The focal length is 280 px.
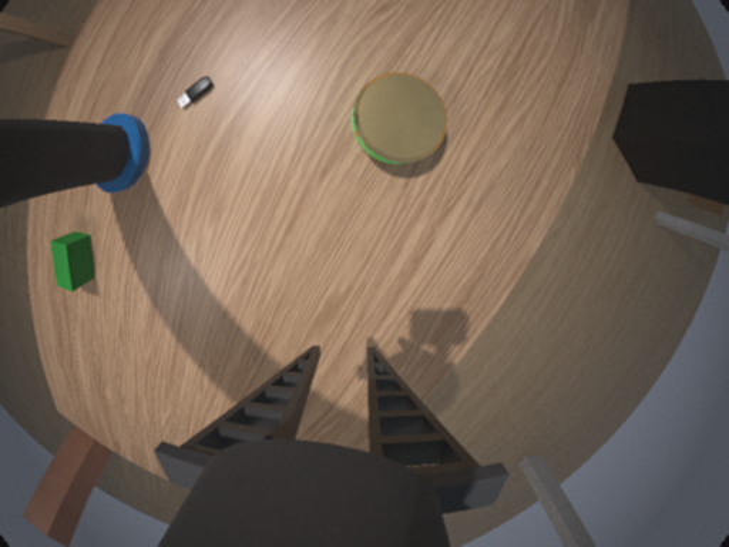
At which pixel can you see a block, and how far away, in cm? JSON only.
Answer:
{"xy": [73, 259], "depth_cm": 20.5}

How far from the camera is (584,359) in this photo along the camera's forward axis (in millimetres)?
1339

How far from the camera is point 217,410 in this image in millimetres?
347

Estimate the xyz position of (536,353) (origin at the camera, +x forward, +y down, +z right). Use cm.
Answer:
(122.5, 42.1, 89.8)

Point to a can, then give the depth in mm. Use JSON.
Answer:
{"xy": [399, 118], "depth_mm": 210}

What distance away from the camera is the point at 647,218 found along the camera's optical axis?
3.403 ft

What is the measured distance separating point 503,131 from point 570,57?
183 mm

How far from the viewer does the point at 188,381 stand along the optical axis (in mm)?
322

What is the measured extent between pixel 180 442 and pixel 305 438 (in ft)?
0.842

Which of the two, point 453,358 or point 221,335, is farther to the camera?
point 453,358

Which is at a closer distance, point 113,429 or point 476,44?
point 476,44

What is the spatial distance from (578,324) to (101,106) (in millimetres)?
1879

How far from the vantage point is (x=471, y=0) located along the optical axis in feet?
0.626

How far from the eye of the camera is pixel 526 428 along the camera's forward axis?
1.502m

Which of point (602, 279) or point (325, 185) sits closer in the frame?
point (325, 185)

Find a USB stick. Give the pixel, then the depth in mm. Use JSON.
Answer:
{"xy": [195, 91], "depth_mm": 197}

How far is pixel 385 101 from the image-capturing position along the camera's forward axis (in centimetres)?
20.4

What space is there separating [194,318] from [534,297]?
1.257m

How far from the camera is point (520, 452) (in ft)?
5.398

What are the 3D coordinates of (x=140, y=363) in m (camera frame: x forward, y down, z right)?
(0.305, 0.135, -0.334)
